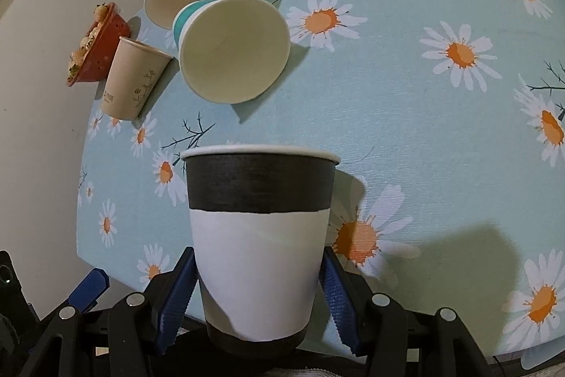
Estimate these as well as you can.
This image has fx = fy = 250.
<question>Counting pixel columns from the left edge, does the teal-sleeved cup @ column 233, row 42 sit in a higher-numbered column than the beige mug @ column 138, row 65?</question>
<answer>Yes</answer>
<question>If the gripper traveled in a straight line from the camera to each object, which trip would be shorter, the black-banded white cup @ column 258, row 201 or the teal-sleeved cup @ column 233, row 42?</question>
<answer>The black-banded white cup</answer>
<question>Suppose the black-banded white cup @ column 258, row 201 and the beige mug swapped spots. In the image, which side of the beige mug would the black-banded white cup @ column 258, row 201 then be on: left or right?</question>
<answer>Left</answer>
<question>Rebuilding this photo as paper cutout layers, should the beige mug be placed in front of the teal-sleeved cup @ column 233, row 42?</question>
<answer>No</answer>
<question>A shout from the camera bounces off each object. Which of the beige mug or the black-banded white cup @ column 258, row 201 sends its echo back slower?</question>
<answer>The beige mug</answer>
